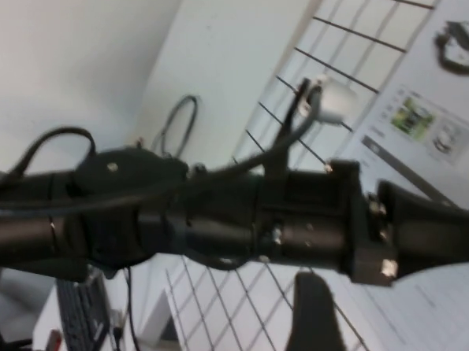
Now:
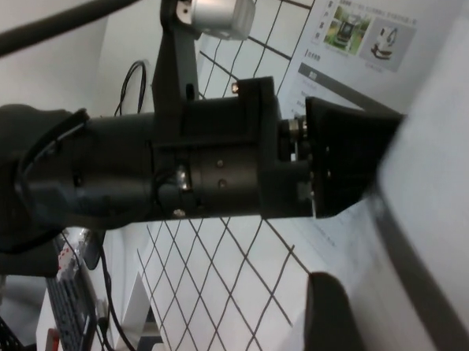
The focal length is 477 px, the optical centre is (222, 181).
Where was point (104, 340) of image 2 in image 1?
[117, 348]
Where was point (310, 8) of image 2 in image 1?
[377, 91]
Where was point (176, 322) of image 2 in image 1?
[201, 343]
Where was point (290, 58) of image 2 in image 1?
[353, 129]
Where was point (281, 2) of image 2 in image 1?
[348, 80]
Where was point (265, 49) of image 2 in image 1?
hidden
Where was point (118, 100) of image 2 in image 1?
[163, 123]
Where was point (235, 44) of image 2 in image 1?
hidden
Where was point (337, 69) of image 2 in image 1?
[399, 150]
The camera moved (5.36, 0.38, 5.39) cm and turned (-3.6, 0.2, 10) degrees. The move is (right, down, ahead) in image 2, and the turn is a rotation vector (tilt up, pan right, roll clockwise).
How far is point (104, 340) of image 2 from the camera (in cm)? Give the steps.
Same point in image 1: (117, 348)
Lens distortion: small
Corrected for the turn = (117, 348) rotated by (3.6, -0.2, -10) degrees = (145, 331)
Disparity in x = 145 - 104 = 41 px
Pixels from centre = 145 - 222 = -77 px
Depth = (focal length * move right - pixels from centre * move ahead) / disparity = (477 * 5.36 - (-77) * 5.39) / 41 = (2556.72 - (-415.03)) / 41 = 2971.75 / 41 = 72.5 cm
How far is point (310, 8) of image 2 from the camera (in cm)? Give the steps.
Same point in image 1: (377, 91)
Lens distortion: small
Corrected for the turn = (377, 91) rotated by (3.6, -0.2, -10) degrees = (357, 34)
Disparity in x = 357 - 310 = 47 px
Pixels from centre = 357 - 222 = 135 px
Depth = (focal length * move right - pixels from centre * move ahead) / disparity = (477 * 5.36 - 135 * 5.39) / 47 = (2556.72 - 727.65) / 47 = 1829.07 / 47 = 38.9 cm
